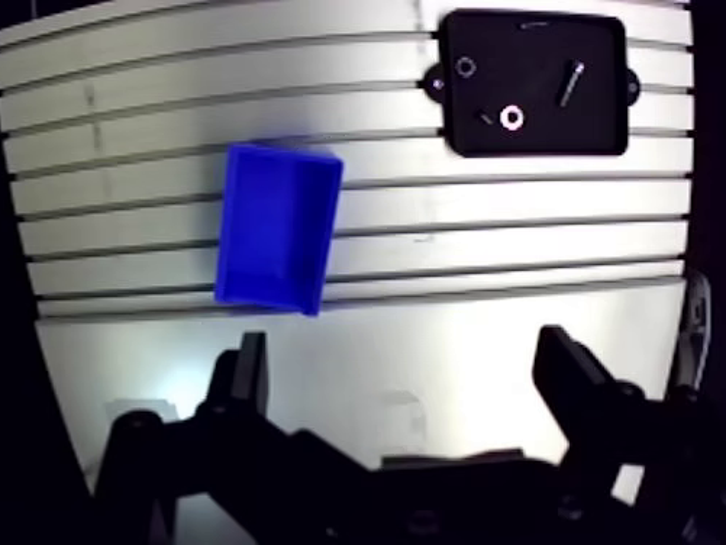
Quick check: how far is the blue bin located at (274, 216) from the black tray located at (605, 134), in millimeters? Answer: 368 millimeters
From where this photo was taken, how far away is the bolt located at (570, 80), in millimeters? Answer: 524 millimeters
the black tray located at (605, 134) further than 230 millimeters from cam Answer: yes
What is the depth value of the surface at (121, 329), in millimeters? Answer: 592 millimeters
